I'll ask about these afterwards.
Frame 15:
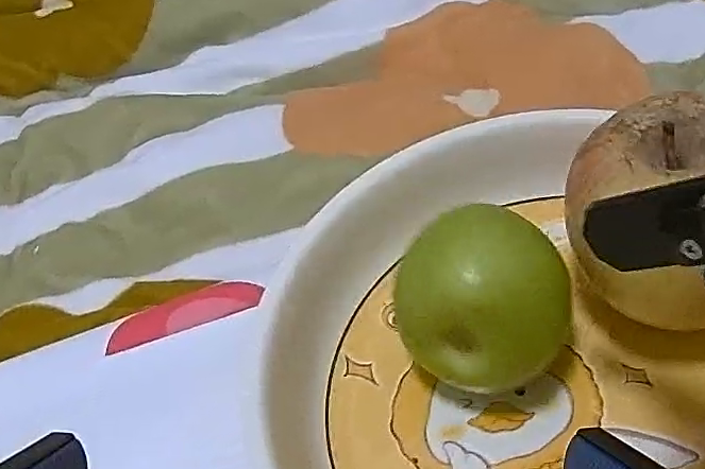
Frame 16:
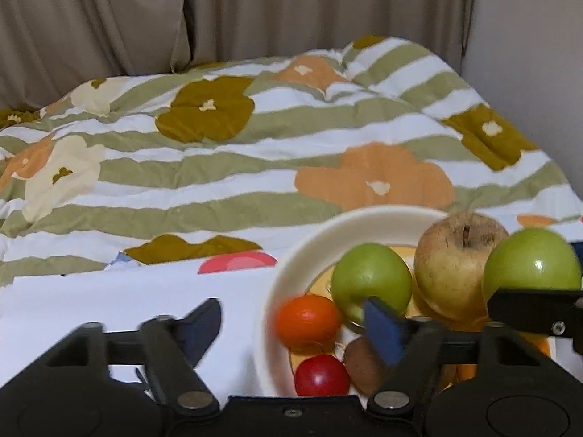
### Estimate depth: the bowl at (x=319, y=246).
235 mm

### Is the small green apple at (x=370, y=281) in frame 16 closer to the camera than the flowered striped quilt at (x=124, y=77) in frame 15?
yes

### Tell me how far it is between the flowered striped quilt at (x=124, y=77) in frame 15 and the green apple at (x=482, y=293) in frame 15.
584 mm

